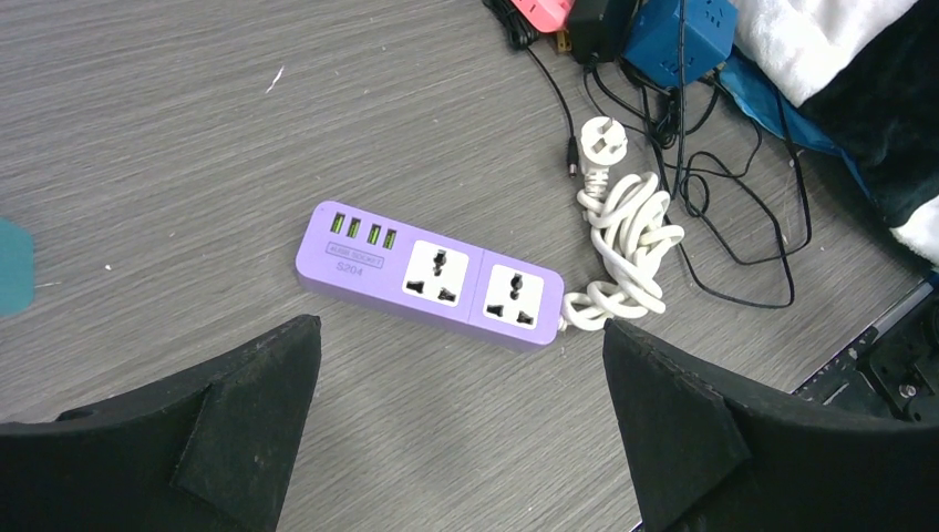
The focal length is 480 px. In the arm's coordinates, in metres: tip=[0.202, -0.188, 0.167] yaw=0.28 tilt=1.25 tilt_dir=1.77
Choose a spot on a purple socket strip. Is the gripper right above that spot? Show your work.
Purple socket strip: pixel (373, 261)
Going straight down, the gripper lands at: (400, 387)
Offset right in the image ~ -0.023 m
Offset up in the image ~ 0.067 m
Image right, in the arm's axes = (cos(yaw), sin(yaw)) = (cos(0.28), sin(0.28)) = (0.961, 0.276)
Image up, in the arm's axes = (-sin(yaw), cos(yaw)) = (-0.276, 0.961)
Move = offset right * image right + offset up * image up = -0.023 * (0.961, 0.276) + 0.067 * (-0.276, 0.961) = (-0.041, 0.058) m
Goal = tip + move = (0.202, -0.188) + (-0.041, 0.058) = (0.161, -0.130) m
Length of the move = sqrt((-0.041)**2 + 0.058**2) = 0.071 m
Lined up (within 0.02 m)? 0.071 >= 0.02, so no
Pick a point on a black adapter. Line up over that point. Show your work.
Black adapter: pixel (588, 30)
Going straight down, the gripper lands at: (400, 387)
Offset right in the image ~ 0.124 m
Offset up in the image ~ 0.268 m
Image right, in the arm's axes = (cos(yaw), sin(yaw)) = (cos(0.28), sin(0.28)) = (0.961, 0.276)
Image up, in the arm's axes = (-sin(yaw), cos(yaw)) = (-0.276, 0.961)
Move = offset right * image right + offset up * image up = 0.124 * (0.961, 0.276) + 0.268 * (-0.276, 0.961) = (0.045, 0.292) m
Goal = tip + move = (0.202, -0.188) + (0.045, 0.292) = (0.247, 0.104) m
Length of the move = sqrt(0.045**2 + 0.292**2) = 0.295 m
Lined up before moving (within 0.02 m)? 0.295 >= 0.02, so no
